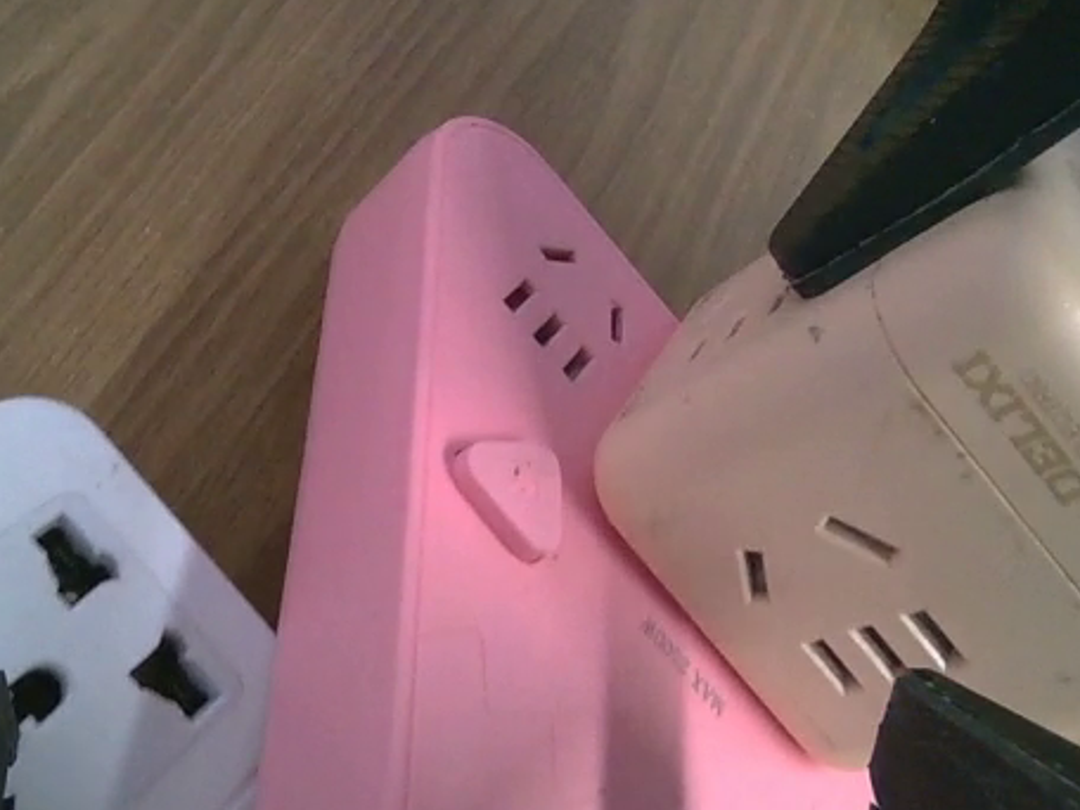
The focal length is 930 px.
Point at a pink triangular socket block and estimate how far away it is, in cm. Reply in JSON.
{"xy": [508, 477], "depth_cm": 10.9}
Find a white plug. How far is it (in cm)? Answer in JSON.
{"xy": [917, 465], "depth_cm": 9.1}
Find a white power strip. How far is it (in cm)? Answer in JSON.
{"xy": [13, 548], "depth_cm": 10.7}
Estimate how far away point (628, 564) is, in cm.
11.7
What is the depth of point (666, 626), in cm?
11.6
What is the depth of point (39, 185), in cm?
15.1
